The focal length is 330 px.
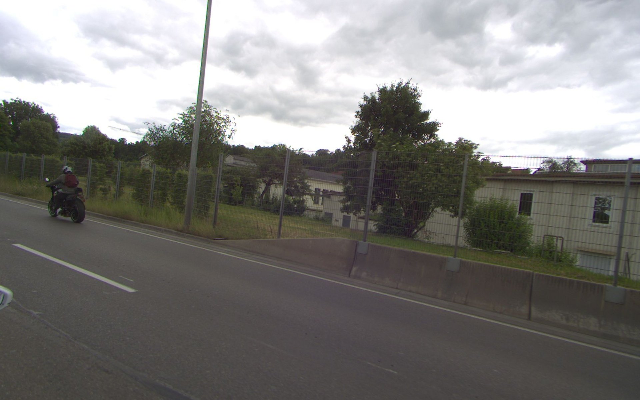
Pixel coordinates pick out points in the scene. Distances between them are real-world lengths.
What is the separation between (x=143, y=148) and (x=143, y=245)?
38.7m

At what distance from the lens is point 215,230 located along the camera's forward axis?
10096 mm

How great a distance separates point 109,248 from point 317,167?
16.9 feet

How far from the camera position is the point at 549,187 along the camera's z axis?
19654 mm

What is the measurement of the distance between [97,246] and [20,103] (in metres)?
89.0

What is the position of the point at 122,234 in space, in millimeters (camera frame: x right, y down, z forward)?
(-5704, 704, 9416)

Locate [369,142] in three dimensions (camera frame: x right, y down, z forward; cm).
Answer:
(251, -332, 1708)

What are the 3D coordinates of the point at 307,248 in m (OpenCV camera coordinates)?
(-0.34, 0.95, 8.25)

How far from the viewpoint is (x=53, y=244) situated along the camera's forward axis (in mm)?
6977

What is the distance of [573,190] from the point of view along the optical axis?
735 inches

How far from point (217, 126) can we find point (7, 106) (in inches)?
2198

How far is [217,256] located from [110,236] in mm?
3239

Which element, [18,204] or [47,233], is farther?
[18,204]

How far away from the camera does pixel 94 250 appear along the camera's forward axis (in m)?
6.95

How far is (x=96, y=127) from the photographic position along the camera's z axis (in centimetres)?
6240

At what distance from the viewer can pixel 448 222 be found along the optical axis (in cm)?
2423

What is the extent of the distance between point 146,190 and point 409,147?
40.5ft

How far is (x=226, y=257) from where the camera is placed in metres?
8.08

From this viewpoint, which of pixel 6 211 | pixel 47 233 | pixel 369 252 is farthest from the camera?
pixel 6 211

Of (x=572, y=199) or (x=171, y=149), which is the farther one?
(x=171, y=149)

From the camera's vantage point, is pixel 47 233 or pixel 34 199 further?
pixel 34 199

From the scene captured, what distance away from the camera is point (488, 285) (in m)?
6.33

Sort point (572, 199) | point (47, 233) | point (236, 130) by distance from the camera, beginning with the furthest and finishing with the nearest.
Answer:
point (236, 130) > point (572, 199) > point (47, 233)
